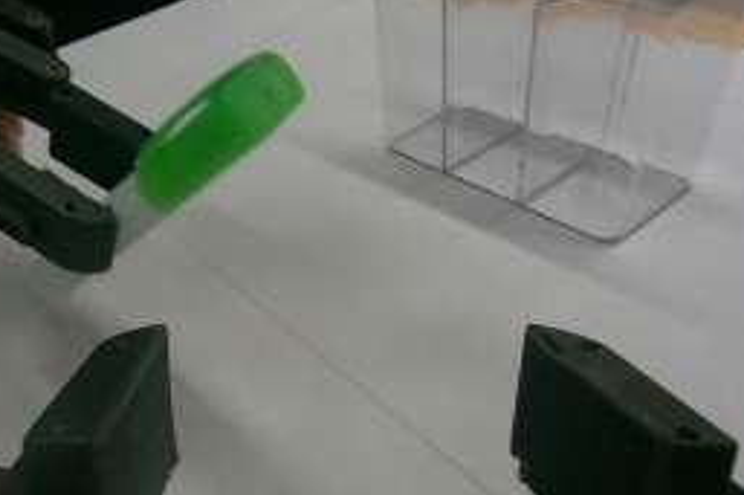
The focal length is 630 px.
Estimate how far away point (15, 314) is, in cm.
26.9
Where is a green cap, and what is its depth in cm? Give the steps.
Location: (241, 108)
Edges: (140, 187), (290, 69)
Span in pixels = sqrt((290 - 140)^2 + (187 - 69)^2) = 191 px
Actual span: about 4.4 cm
Depth = focal length * actual span / span in pixels = 630 * 4.4 / 191 = 14.5 cm
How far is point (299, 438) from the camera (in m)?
0.195
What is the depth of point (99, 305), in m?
0.259
